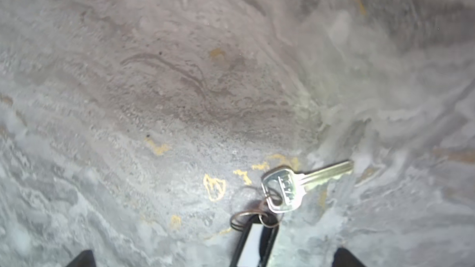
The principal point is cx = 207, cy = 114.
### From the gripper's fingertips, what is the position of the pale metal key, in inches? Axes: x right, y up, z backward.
1.9, 0.4, -2.5

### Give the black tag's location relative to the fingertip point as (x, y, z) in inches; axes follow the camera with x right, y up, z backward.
1.0, -1.2, -2.7

